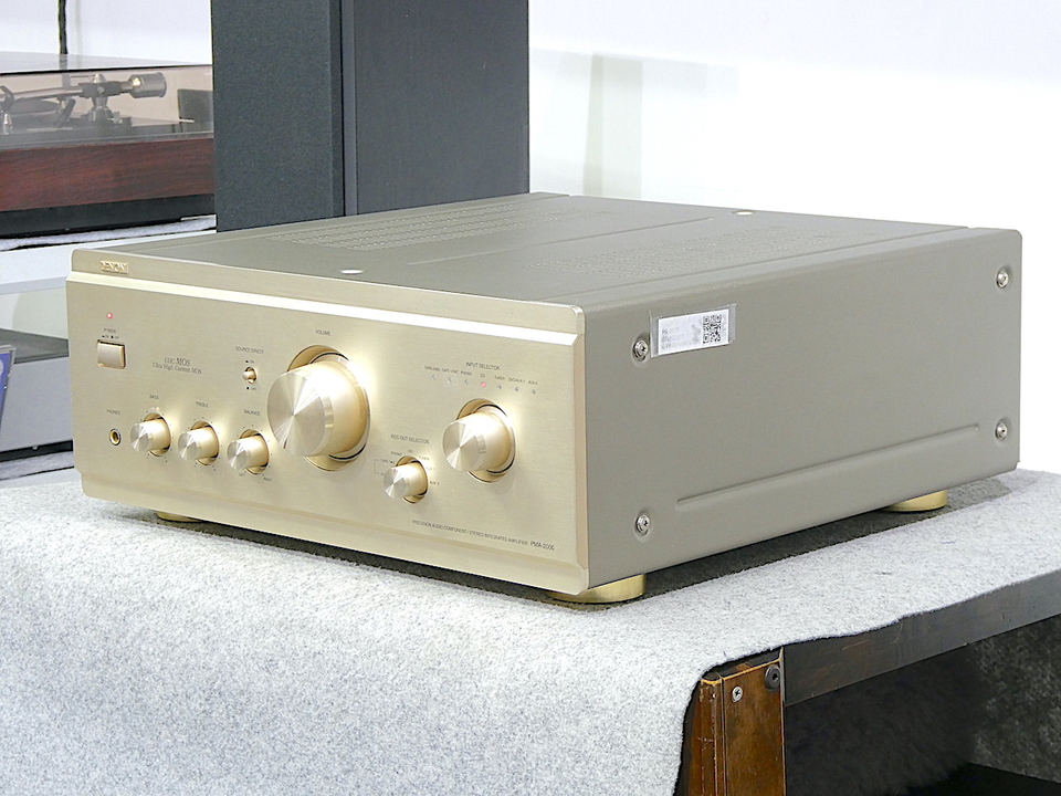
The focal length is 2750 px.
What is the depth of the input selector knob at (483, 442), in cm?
148.3
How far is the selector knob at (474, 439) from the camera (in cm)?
148.3
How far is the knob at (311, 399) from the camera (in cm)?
156.4
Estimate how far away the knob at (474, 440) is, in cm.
148.3
